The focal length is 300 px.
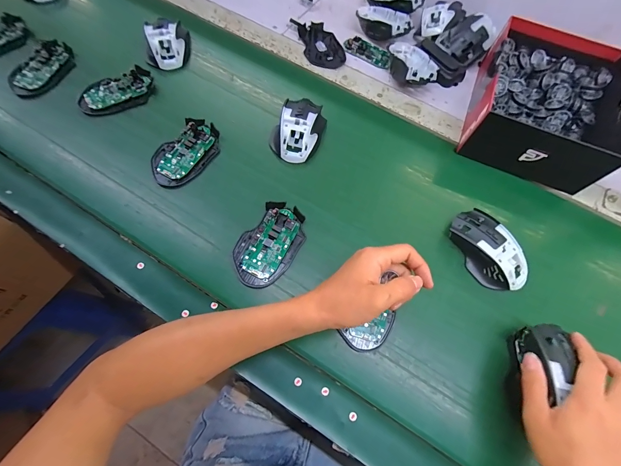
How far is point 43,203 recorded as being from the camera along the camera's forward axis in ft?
1.31

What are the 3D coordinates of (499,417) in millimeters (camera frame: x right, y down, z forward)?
(215, 209, 353)

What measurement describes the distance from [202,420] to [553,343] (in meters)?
0.53

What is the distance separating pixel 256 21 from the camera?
582 mm

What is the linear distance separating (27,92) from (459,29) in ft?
2.46

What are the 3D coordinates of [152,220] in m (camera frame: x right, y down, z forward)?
(-0.218, -0.018, 0.416)

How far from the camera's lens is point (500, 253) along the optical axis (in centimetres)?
38.9

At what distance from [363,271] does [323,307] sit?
0.05m

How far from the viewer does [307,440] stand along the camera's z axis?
18.66 inches

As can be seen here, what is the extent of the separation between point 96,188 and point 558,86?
0.73m

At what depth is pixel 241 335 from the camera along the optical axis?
29.6 cm

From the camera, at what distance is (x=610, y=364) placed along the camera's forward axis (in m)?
0.32

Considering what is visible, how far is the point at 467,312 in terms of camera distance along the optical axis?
39.2 centimetres

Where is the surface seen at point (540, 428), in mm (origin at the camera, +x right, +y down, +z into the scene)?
(216, 182, 292)

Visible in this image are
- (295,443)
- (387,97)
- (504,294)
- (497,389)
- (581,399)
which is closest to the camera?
(581,399)

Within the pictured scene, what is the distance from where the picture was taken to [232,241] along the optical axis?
39.8 cm

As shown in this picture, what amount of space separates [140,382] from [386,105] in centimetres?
51.4

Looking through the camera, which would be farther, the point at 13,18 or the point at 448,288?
the point at 13,18

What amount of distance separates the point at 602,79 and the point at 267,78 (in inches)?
21.35

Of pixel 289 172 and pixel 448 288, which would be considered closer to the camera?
pixel 448 288

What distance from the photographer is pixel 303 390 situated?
343 millimetres

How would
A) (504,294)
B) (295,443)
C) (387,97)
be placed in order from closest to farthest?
(504,294) → (295,443) → (387,97)

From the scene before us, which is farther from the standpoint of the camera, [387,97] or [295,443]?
[387,97]
